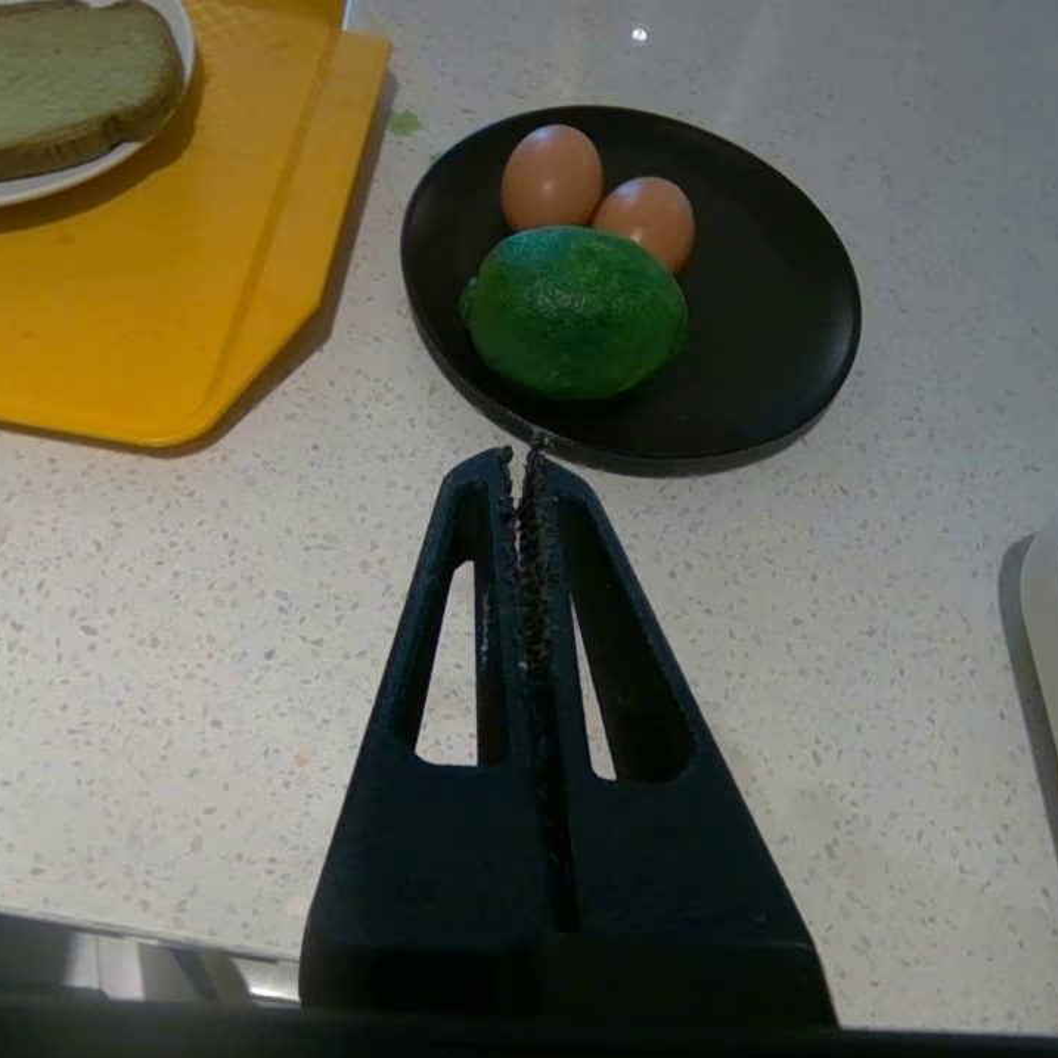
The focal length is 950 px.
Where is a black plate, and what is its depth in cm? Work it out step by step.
Position in the image: (748, 385)
Edge pixels: (407, 216), (850, 364)
Size in pixels = sqrt((850 - 407)**2 + (364 - 216)**2) = 467 px
Physical size ~ 19.9 cm
Depth = focal length * physical size / size in pixels = 950 * 19.9 / 467 = 40.5 cm
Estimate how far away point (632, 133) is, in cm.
45.5
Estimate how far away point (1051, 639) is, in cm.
33.0
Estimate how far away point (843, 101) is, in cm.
50.5
